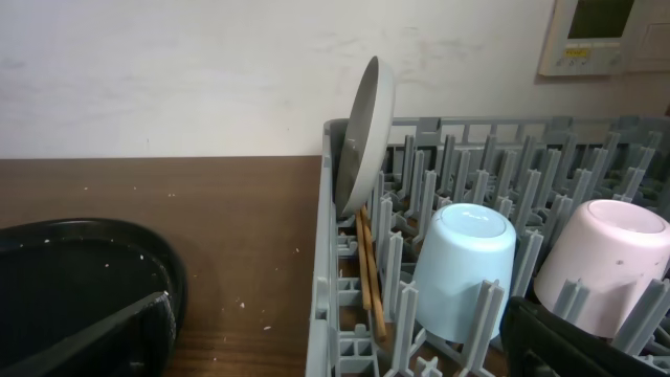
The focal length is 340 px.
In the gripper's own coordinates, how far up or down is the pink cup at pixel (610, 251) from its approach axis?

Down by 6.3 cm.

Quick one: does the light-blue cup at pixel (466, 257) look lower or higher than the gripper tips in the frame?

Higher.

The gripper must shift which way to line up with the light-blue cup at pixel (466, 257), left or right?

Right.

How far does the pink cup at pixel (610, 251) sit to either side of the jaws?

Right by 18.8 cm.

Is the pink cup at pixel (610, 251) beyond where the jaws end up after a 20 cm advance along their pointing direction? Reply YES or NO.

NO.

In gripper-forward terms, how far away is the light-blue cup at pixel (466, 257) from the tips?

11.2 cm.

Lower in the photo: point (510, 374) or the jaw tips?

Point (510, 374).

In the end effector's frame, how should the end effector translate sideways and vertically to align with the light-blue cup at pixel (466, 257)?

Right by 8.8 cm / down by 6.3 cm.

